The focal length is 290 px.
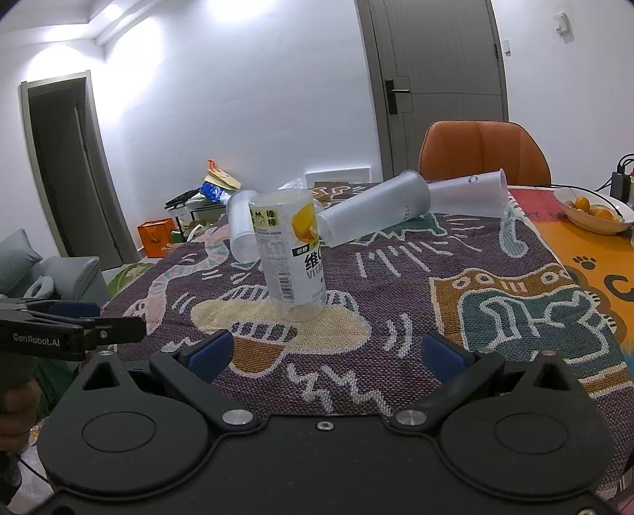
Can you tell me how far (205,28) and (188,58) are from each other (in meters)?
0.263

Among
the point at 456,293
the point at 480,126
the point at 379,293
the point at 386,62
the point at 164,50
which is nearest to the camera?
the point at 456,293

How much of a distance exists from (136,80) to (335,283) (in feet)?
8.645

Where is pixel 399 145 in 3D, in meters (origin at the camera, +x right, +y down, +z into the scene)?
(0.464, -0.727, 1.715)

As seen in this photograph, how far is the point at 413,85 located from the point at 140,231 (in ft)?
8.389

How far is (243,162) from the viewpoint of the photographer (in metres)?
1.993

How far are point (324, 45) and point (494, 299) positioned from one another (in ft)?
6.090

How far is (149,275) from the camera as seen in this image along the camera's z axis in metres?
0.458

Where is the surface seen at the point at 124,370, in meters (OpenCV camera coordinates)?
(-0.055, 0.030, 0.064)

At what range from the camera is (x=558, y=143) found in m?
0.910

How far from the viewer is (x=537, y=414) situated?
0.153 feet

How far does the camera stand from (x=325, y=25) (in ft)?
4.623

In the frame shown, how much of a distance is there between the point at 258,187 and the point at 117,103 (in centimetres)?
166.4

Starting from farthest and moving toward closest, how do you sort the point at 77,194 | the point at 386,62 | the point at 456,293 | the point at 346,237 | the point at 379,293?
1. the point at 77,194
2. the point at 386,62
3. the point at 346,237
4. the point at 379,293
5. the point at 456,293

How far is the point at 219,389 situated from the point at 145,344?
0.421 ft

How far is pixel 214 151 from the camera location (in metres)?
1.989

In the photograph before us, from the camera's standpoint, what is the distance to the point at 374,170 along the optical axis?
6.000 ft

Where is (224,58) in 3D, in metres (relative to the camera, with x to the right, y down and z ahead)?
(-0.703, -1.420, 1.611)

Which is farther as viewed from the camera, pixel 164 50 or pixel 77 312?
pixel 164 50

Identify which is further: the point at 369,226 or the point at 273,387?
the point at 369,226

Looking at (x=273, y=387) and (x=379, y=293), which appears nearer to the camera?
(x=273, y=387)

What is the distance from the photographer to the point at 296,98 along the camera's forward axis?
1.699m

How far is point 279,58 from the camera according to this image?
1.571 metres
